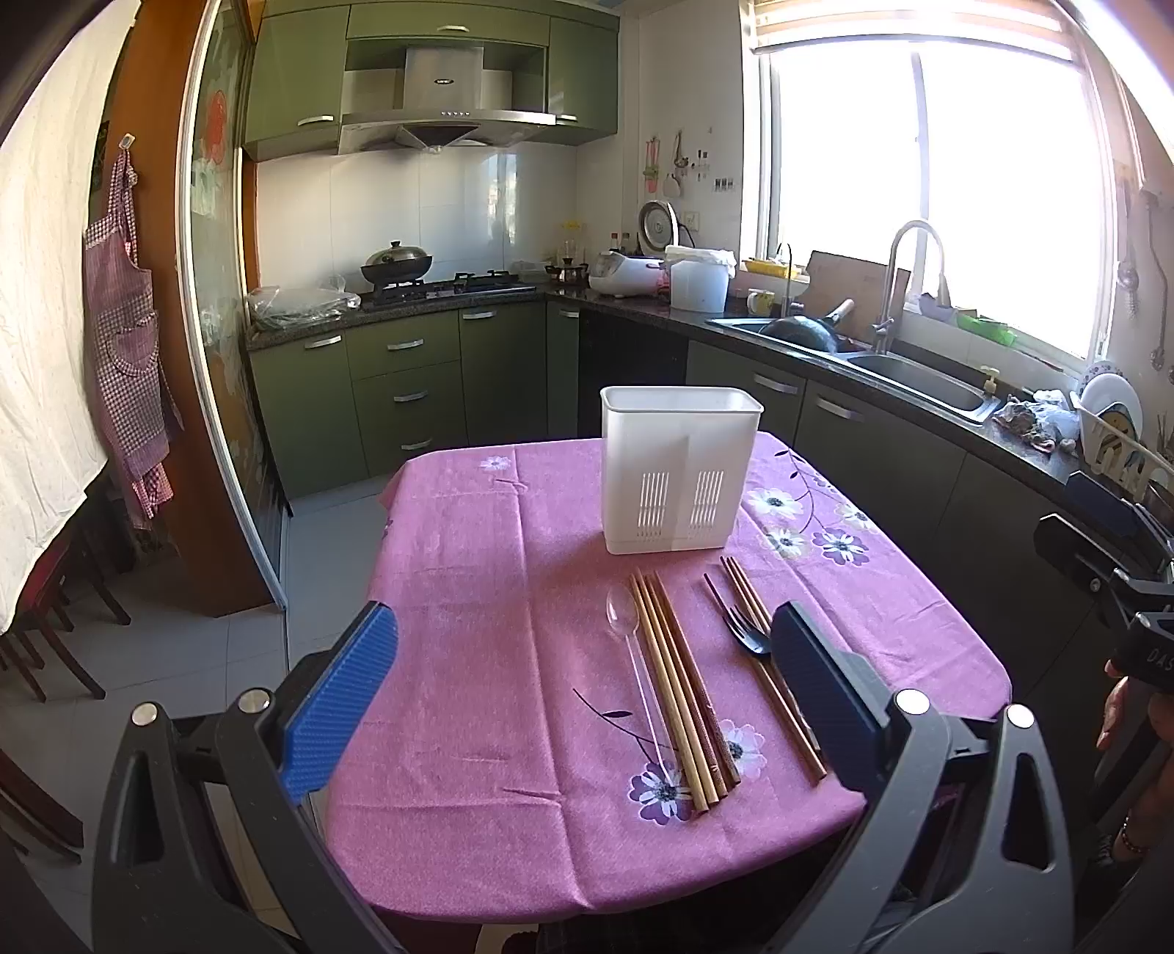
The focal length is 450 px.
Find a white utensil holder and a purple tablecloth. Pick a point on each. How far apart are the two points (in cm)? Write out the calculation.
White utensil holder: pixel (681, 470), depth ≈ 40.6 cm
Purple tablecloth: pixel (470, 617), depth ≈ 37.6 cm
Offset in the image plane ≈ 22.8 cm
Depth offset = 40.6 - 37.6 = 3.0 cm
Straight-line distance = √(offset in the image plane² + depth offset²) = √(22.8² + 3.0²) = 23.0 cm
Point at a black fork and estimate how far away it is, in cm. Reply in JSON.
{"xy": [745, 633], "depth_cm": 35.5}
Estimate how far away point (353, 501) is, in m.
1.811
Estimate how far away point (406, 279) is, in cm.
171.6
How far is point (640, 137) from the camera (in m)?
1.747
